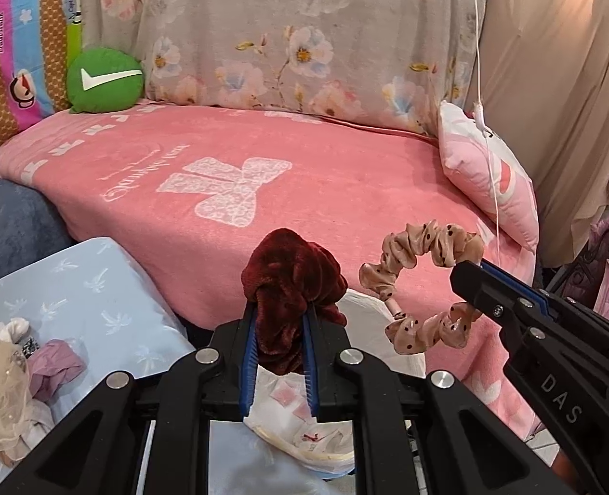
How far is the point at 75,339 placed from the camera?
0.299 metres

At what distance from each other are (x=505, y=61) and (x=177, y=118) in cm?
106.2

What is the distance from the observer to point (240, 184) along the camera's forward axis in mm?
571

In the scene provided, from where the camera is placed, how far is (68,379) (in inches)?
9.72

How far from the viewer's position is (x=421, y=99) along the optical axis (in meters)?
0.816

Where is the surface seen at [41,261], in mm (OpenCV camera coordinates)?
(-469, 38, 377)

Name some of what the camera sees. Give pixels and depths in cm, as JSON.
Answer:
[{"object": "pink bed", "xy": [324, 198], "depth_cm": 57.2}, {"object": "red scrunchie", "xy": [293, 290], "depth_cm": 11.6}, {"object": "blue cushion", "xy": [93, 295], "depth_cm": 36.2}]

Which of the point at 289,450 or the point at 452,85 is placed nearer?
the point at 289,450

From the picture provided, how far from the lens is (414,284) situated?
430 mm

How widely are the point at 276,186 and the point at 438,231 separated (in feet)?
1.530

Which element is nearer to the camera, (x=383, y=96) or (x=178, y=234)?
(x=178, y=234)

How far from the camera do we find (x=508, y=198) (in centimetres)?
58.2

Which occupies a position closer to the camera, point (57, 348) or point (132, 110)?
point (57, 348)

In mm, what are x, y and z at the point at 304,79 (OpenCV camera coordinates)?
(7, -548, 864)

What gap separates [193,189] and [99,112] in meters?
0.814

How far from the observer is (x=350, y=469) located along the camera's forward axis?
0.952ft

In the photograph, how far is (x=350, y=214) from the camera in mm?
541

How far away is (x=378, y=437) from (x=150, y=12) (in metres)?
1.284
